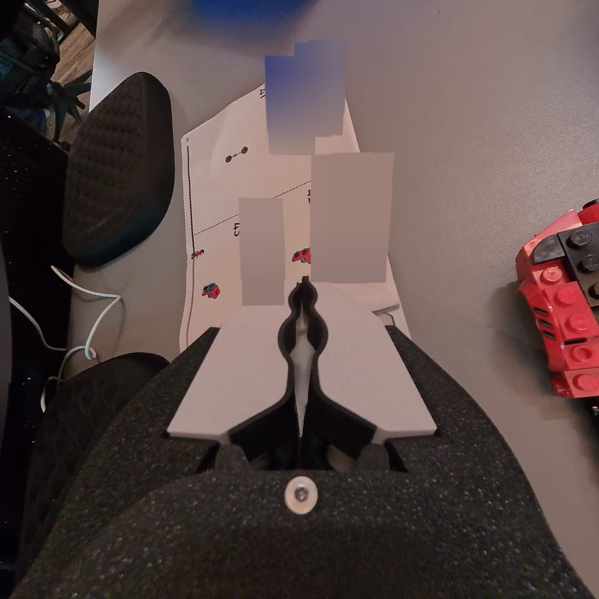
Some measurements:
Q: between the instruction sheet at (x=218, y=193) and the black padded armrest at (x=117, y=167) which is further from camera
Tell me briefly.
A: The black padded armrest is farther.
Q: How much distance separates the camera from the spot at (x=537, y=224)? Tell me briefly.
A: Somewhere near 0.110 metres.
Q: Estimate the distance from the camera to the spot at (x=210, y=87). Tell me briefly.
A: Roughly 0.239 metres.
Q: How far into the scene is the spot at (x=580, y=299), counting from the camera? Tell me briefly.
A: Somewhere near 0.079 metres.
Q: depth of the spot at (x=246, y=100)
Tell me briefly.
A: Close to 0.211 metres.
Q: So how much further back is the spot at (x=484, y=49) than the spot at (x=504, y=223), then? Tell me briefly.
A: Close to 0.023 metres.
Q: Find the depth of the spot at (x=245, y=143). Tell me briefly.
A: Its depth is about 0.200 metres.
